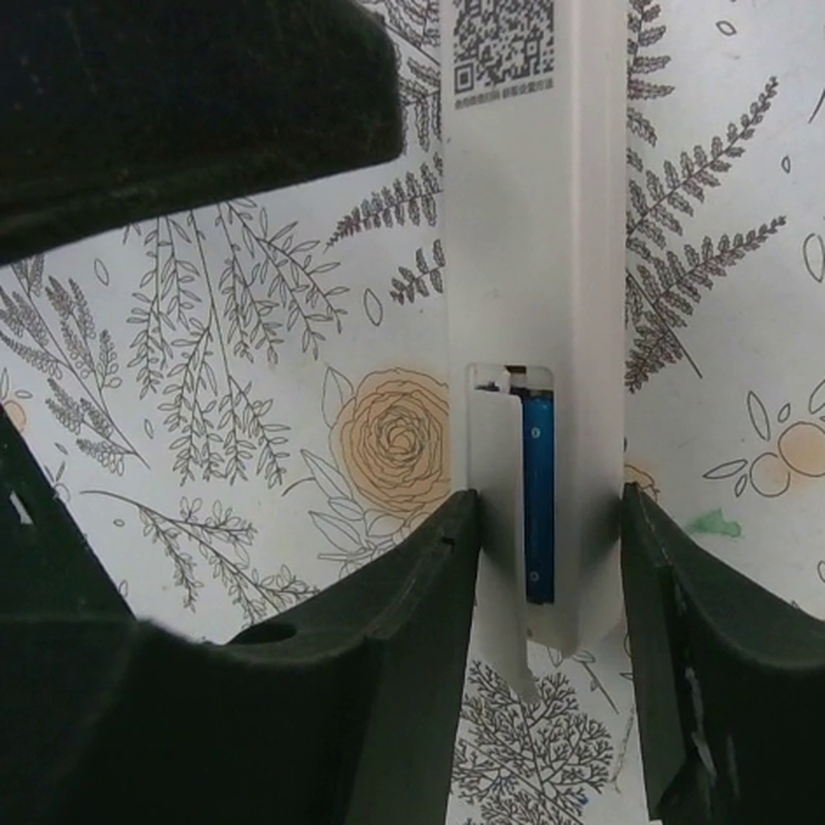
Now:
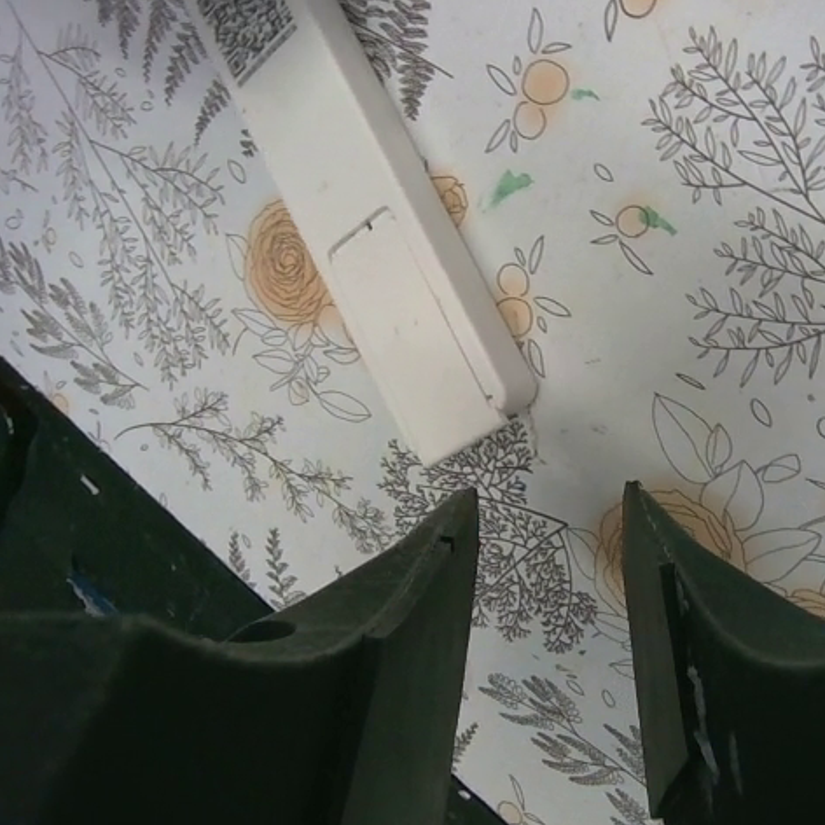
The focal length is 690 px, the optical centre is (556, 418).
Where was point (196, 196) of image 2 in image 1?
[304, 302]
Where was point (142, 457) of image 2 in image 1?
[111, 530]
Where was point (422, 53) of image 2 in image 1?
[676, 328]
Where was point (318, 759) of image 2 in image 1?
on the gripper
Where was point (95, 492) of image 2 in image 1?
[26, 520]
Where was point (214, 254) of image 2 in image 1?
[302, 377]
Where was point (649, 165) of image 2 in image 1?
out of view
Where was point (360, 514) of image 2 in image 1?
hidden
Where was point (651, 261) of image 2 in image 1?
out of view
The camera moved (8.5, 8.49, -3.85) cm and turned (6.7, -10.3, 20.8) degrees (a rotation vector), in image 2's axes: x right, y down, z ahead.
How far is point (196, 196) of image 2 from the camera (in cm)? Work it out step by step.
Same point in image 1: (304, 302)
Lens distortion: small
Corrected for the turn = (304, 302) rotated by (-6.7, 10.3, -20.8) degrees = (427, 456)
Parallax in y = 456 − 196 = 260 px
Pixels from centre = 456 − 418 = 38 px
Depth = (focal length × move down − pixels from centre × move ahead) ÷ parallax = (690 × 8.49 − 38 × (-3.85)) ÷ 260 = (5858.1 − (-146.3)) ÷ 260 = 6004.4 ÷ 260 = 23.1 cm
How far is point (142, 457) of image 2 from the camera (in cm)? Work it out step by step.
Same point in image 1: (111, 530)
Lens distortion: small
Corrected for the turn = (111, 530) rotated by (-6.7, 10.3, -20.8) degrees = (332, 723)
Parallax in y = 723 − 457 = 266 px
Pixels from centre = 723 − 418 = 305 px
Depth = (focal length × move down − pixels from centre × move ahead) ÷ parallax = (690 × 8.49 − 305 × (-3.85)) ÷ 266 = (5858.1 − (-1174.25)) ÷ 266 = 7032.35 ÷ 266 = 26.4 cm
